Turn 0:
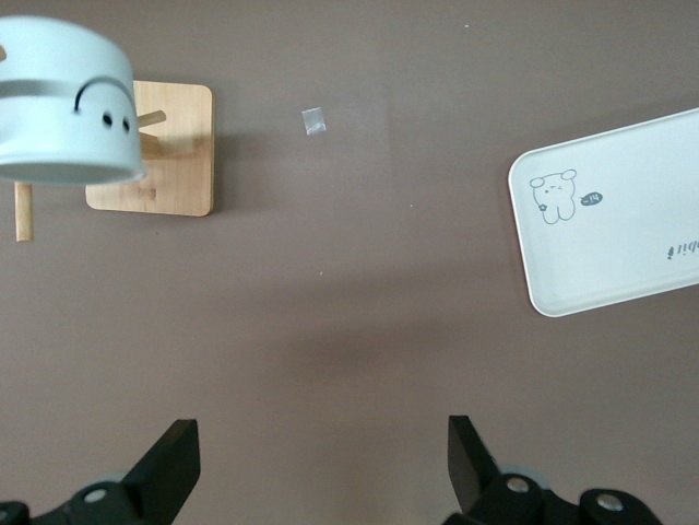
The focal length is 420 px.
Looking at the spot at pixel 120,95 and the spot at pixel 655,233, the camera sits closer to the spot at pixel 120,95.
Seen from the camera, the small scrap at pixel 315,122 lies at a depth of 53.0cm.
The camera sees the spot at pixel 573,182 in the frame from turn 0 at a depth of 53.6cm.
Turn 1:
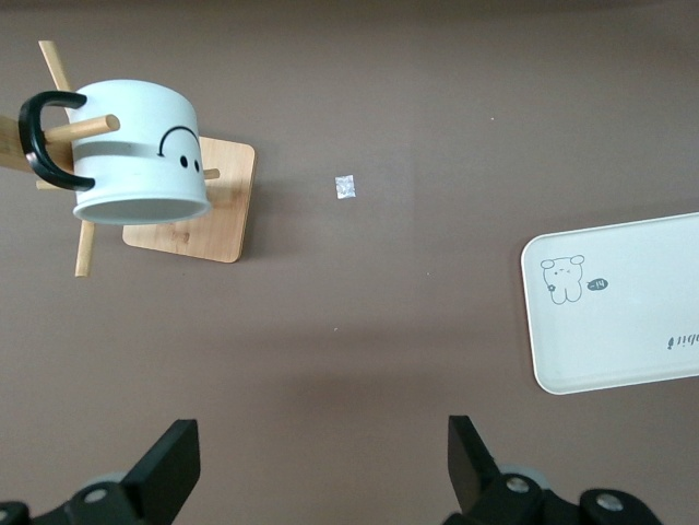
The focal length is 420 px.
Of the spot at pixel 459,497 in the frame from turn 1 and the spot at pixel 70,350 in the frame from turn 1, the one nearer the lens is the spot at pixel 459,497 in the frame from turn 1.
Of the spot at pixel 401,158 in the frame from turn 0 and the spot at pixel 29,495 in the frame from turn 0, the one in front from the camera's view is the spot at pixel 401,158 in the frame from turn 0.
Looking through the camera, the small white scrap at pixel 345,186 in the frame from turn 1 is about 57.3cm away.
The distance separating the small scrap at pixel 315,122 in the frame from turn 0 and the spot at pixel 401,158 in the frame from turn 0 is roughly 11.9cm.
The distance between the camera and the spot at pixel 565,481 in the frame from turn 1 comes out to 58.7cm.
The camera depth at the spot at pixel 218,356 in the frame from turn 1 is 58.5cm.
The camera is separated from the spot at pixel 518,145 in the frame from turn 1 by 56.8cm.
